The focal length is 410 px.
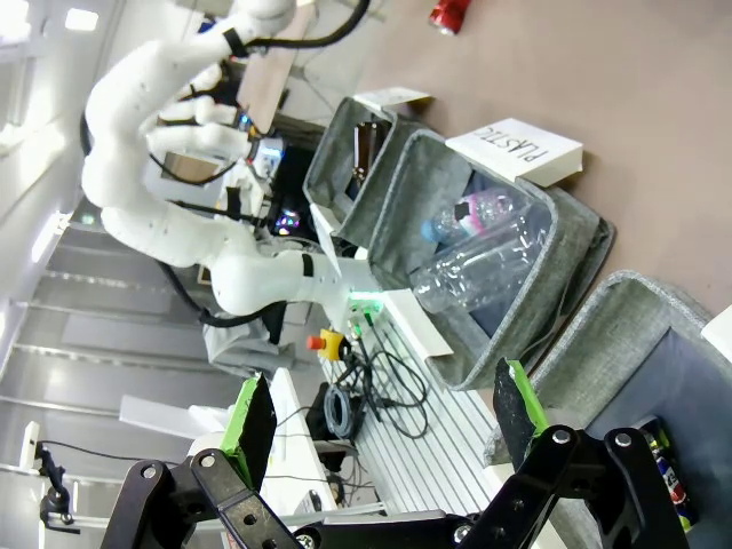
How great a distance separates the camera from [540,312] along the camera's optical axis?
377mm

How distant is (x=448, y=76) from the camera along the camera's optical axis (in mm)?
637

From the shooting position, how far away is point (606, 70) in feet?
1.247

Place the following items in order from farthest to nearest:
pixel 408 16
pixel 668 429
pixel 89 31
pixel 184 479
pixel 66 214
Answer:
pixel 66 214 > pixel 89 31 > pixel 408 16 > pixel 668 429 > pixel 184 479

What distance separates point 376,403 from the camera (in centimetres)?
93.6

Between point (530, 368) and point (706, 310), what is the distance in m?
0.209

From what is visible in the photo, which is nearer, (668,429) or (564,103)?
(668,429)

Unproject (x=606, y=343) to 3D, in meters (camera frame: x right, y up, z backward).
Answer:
(0.215, -0.054, -0.330)

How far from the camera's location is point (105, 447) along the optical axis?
2481 millimetres

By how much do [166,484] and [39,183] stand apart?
419.3 centimetres

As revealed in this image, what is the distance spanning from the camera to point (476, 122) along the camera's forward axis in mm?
571

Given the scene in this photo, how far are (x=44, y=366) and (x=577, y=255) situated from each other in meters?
3.656

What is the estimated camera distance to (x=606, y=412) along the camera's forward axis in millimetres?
345

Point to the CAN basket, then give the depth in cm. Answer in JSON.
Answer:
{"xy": [641, 332], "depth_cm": 31.6}

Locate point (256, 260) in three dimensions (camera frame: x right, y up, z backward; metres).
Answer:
(-0.221, 0.046, -0.823)

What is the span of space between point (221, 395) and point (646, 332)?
11.803 ft

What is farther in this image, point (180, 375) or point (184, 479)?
point (180, 375)

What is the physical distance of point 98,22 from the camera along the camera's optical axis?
3.082m
